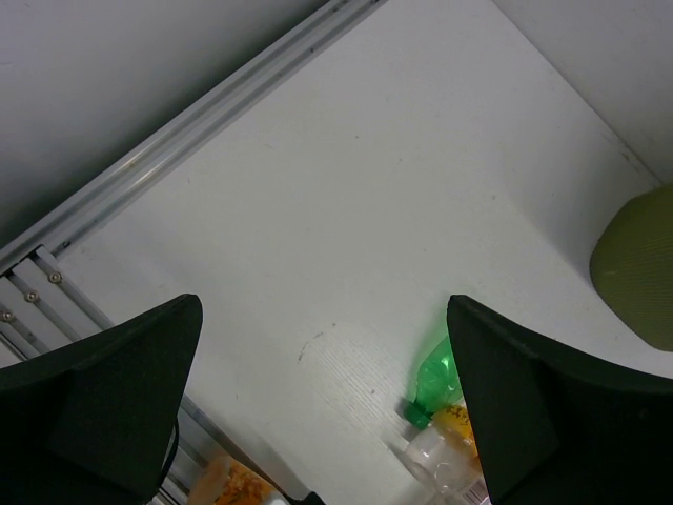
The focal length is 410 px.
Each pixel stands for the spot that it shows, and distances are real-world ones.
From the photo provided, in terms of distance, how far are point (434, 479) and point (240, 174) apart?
43.0cm

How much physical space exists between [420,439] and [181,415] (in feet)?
0.89

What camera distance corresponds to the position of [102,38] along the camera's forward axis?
0.40 meters

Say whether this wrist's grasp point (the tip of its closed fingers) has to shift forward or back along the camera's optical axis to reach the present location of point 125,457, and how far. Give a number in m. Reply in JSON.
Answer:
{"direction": "back", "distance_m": 0.051}

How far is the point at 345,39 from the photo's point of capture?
22.23 inches

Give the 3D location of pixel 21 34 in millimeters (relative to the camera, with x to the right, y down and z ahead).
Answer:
(-268, -189, 344)

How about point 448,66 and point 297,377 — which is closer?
point 297,377

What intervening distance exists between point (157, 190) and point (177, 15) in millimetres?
197

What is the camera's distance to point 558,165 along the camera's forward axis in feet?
1.99

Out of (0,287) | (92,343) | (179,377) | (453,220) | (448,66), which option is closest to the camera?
(92,343)

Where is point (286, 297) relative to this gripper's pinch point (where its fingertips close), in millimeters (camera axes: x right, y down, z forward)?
(-56, 30, 337)

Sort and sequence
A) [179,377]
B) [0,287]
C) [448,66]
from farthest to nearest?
[448,66] → [0,287] → [179,377]

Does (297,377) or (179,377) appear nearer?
(179,377)

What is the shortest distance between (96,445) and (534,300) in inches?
22.42

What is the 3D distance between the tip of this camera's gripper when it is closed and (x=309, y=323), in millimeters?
343

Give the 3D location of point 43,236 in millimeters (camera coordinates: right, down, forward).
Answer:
(-331, -25, 455)

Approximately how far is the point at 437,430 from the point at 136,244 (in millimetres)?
402

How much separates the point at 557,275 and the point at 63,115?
646 mm

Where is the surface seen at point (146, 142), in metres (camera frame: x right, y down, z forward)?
(-0.236, -0.142, 0.500)

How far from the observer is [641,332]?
0.57 meters

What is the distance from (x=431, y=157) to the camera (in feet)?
1.84

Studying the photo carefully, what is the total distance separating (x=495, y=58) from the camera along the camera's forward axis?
2.008ft

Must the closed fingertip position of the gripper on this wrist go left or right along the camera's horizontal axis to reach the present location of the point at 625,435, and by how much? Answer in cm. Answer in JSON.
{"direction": "right", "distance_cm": 4.6}

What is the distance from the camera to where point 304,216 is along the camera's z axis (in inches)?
20.01

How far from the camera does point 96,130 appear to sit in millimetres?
492

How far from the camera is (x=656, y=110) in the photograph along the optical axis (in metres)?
0.57

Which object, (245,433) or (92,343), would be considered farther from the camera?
(245,433)
